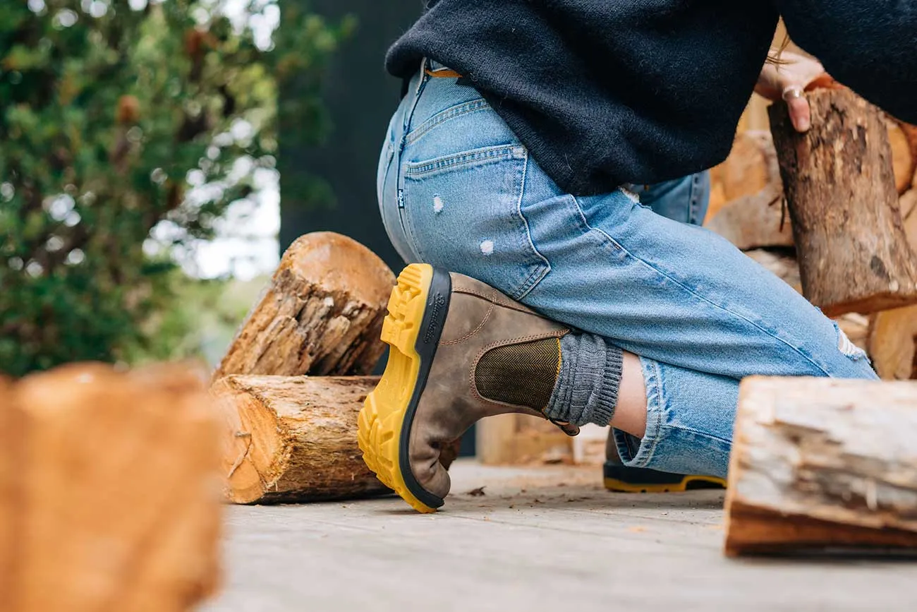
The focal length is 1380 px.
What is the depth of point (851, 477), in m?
1.039
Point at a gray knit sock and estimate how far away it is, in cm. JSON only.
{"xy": [586, 381], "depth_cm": 139.5}
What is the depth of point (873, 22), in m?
1.300
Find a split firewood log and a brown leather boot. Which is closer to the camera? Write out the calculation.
Split firewood log: pixel (317, 317), depth ≈ 162.4 cm
Brown leather boot: pixel (451, 375), depth ≈ 138.8 cm
Compare the depths: 138.8 < 162.4
Answer: brown leather boot
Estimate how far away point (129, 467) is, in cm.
90.2
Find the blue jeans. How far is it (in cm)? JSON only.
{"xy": [602, 271], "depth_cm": 137.9}
